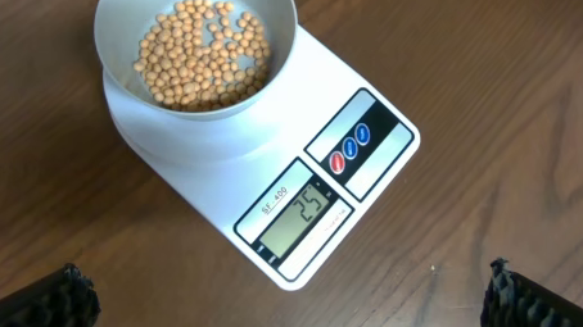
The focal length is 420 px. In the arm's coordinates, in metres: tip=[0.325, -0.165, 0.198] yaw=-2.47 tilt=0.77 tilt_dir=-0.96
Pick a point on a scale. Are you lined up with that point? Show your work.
Scale: at (249, 173)
Going straight down, the gripper lands at: (269, 285)
Offset right in the picture ≈ -0.016 m
Offset up in the picture ≈ 0.074 m
Picture right, in the arm's axes = (cos(yaw), sin(yaw)) = (cos(-2.47), sin(-2.47)) = (-0.783, -0.622)
Picture up, in the arm's axes = (-sin(yaw), cos(yaw)) = (0.622, -0.783)
Move = offset right · picture right + offset up · picture up = -0.016 · (-0.783, -0.622) + 0.074 · (0.622, -0.783) = (0.059, -0.048) m
New position = tip + move = (0.325, -0.165) + (0.059, -0.048) = (0.384, -0.213) m
Length of the move = √(0.059² + (-0.048)²) = 0.076 m
Lined up (within 0.02 m)? 0.076 ≥ 0.02, so no
